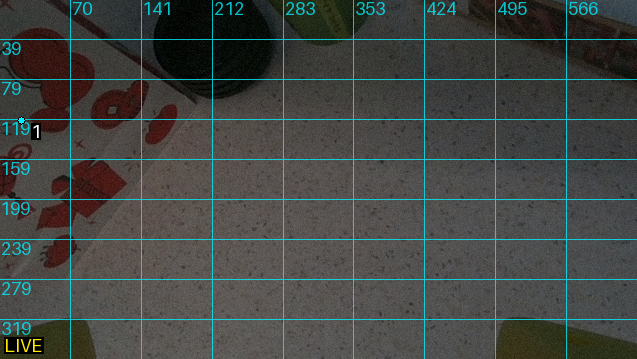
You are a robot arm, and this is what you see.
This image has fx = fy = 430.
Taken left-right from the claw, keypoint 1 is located 179 mm left.
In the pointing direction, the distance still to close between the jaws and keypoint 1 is 203 mm.
